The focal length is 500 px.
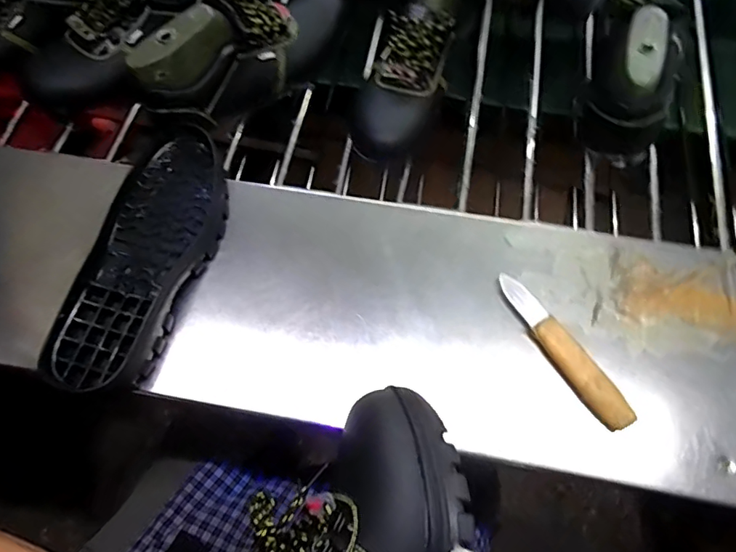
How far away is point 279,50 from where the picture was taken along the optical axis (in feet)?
1.899

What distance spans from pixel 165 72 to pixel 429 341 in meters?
0.389

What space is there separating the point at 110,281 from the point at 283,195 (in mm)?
190

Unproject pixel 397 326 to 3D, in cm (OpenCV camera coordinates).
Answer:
(2.7, 4.8, 47.6)

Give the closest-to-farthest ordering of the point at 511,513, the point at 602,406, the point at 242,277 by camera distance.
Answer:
1. the point at 602,406
2. the point at 242,277
3. the point at 511,513

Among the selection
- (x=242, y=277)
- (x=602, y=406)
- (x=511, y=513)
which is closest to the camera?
(x=602, y=406)

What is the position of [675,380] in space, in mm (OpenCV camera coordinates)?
(276, 94, 469)

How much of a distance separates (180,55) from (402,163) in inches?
10.46

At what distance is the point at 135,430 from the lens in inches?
40.60

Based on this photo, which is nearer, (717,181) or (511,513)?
(717,181)

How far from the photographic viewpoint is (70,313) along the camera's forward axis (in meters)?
0.436

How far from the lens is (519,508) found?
1.062m

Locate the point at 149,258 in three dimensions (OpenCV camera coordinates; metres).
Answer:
(-0.216, -0.018, 0.481)

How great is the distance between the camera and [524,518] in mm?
1059

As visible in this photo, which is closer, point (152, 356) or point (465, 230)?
point (152, 356)

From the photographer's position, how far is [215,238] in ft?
1.639

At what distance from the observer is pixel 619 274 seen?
0.503 m

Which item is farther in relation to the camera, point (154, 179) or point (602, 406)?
point (154, 179)

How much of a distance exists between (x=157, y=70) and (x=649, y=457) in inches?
23.33

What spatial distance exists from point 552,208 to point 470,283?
1.711ft

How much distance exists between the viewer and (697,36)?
68.5 centimetres

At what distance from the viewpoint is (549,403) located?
0.459 m

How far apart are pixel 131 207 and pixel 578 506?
3.388 ft
